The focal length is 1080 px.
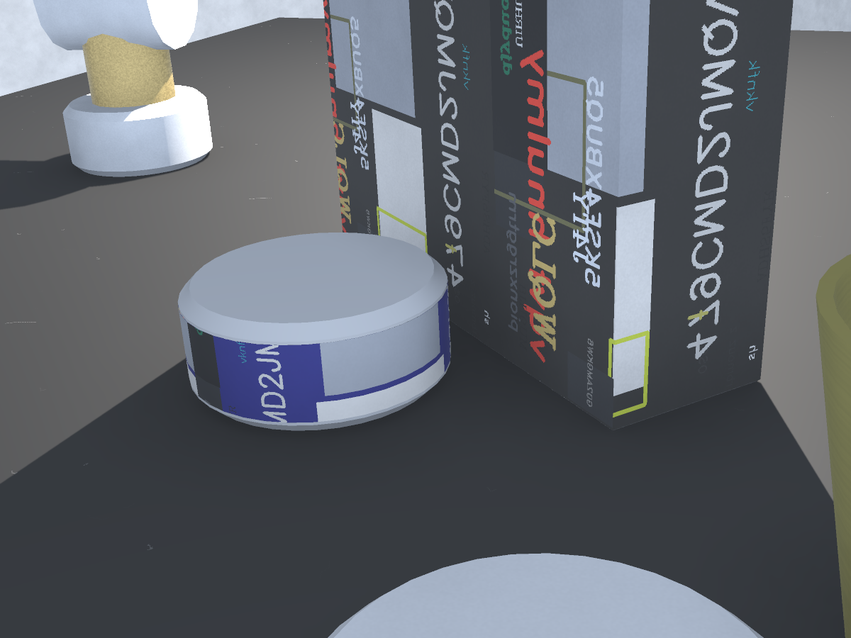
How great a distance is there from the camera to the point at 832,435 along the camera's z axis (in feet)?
0.649

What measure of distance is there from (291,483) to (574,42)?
140 mm

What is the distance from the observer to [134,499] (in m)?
0.290

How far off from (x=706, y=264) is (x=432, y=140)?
10.8cm

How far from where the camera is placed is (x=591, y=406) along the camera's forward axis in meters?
0.316

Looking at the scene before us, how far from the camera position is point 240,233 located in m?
0.487

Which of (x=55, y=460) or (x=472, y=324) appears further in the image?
(x=472, y=324)

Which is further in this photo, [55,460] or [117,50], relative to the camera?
[117,50]

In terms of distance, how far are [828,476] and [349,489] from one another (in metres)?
0.127

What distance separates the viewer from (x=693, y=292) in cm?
30.6

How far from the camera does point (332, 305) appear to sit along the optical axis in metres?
0.316

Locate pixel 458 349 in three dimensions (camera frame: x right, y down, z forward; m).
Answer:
(0.011, 0.010, 0.365)

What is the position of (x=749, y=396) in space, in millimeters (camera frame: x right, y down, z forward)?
(98, 23, 325)

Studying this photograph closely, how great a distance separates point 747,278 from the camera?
1.033 feet

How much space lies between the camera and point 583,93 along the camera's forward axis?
0.284 metres

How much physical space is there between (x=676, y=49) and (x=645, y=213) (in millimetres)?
43

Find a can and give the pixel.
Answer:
[316, 329]
